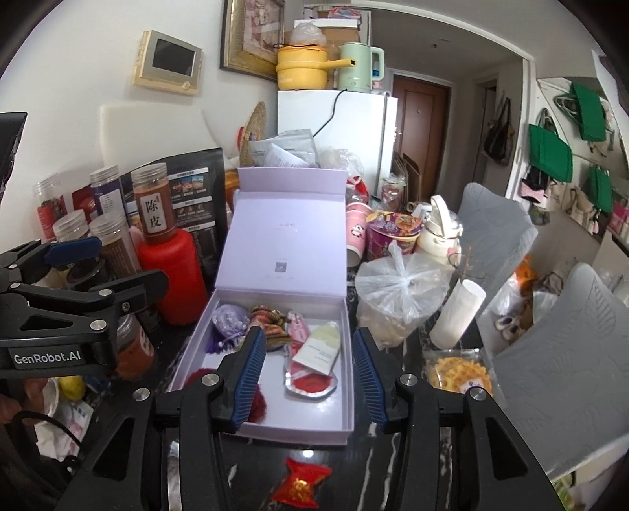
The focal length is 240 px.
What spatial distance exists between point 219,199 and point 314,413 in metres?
0.39

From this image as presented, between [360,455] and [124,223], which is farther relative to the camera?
[124,223]

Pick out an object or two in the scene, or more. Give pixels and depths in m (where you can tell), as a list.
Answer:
- pale green tube (320, 348): 0.336 m
- red wrapped candy (300, 483)

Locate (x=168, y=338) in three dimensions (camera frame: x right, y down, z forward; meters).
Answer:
(-0.250, 0.124, 0.366)

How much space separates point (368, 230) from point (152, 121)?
1.919 feet

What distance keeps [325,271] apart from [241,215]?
0.20 metres

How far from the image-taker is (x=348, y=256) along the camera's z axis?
0.54 m

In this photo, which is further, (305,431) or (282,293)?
(282,293)

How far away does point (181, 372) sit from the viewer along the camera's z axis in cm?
26.6

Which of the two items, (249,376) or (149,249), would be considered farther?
(149,249)

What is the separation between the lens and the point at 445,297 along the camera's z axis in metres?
0.37

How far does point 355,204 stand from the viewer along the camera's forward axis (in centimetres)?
63.0

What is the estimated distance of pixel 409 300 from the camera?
1.089ft

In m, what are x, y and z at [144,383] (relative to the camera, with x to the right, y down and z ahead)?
(-0.258, 0.180, 0.284)

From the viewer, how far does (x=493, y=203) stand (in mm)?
625

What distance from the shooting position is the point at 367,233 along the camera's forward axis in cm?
54.6

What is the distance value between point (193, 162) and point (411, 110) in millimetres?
3778

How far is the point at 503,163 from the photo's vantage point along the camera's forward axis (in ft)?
4.60
